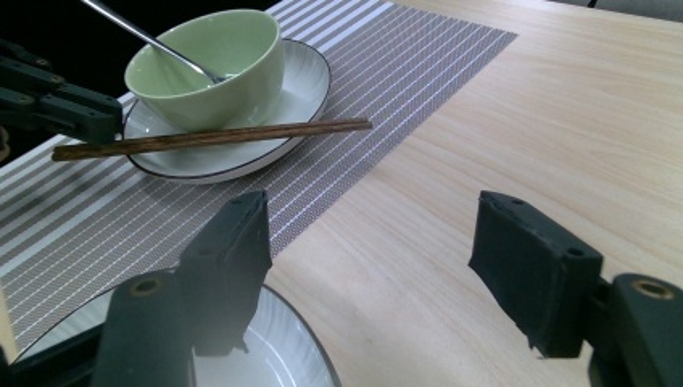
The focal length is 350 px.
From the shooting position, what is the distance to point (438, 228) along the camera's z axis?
0.713 ft

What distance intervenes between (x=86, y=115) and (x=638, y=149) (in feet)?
1.165

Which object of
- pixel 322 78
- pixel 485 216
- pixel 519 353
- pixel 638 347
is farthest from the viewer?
pixel 322 78

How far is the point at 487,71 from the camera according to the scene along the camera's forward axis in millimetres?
301

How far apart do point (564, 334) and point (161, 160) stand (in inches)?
11.28

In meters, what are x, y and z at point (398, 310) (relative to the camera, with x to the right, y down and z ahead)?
(0.032, 0.065, 0.191)

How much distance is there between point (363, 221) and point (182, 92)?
20.4cm

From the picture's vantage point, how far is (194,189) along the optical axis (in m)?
0.279

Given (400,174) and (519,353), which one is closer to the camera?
(519,353)

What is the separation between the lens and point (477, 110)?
27.4cm

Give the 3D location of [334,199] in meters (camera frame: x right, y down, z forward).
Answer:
(-0.005, 0.005, 0.246)

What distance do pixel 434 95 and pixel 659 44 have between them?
18.5 centimetres

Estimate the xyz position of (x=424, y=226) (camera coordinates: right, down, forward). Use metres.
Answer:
(0.052, 0.022, 0.220)

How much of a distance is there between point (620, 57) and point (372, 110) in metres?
0.204

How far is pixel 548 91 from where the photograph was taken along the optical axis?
273 mm

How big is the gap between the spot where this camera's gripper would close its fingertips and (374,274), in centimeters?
10.4

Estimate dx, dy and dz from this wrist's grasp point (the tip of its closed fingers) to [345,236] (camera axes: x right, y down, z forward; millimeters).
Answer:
(-6, 22, 114)

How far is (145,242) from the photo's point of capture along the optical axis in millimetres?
253

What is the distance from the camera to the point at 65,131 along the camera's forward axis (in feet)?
0.736

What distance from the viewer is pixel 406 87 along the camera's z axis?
1.010 ft

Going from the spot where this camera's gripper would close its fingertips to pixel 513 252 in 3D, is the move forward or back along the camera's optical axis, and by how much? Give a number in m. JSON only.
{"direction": "back", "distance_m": 0.029}

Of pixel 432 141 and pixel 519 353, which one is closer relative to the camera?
pixel 519 353

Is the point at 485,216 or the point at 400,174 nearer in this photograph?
the point at 485,216

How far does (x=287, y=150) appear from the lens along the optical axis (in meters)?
0.260

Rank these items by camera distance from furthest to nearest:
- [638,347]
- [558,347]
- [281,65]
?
1. [281,65]
2. [558,347]
3. [638,347]

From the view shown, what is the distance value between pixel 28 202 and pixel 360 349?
0.321 metres

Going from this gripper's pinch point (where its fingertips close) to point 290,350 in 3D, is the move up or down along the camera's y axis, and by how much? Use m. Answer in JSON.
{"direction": "down", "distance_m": 0.067}
